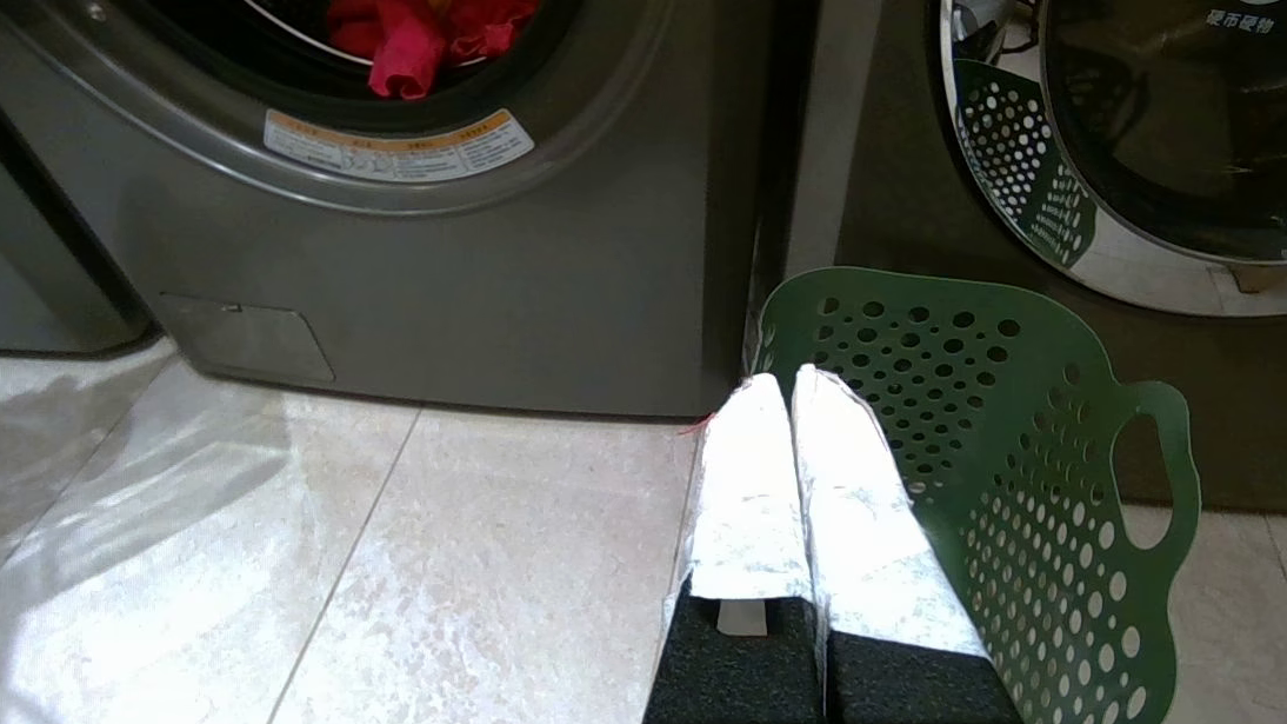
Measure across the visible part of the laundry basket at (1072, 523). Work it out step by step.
Actual size ≈ 35.6 cm
Edge pixels: (889, 274), (1176, 664)
Size in the image = √((1176 − 889)² + (664 − 274)²) = 484 px
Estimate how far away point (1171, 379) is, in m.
0.712
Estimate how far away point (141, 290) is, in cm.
82.2
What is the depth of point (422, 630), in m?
0.765
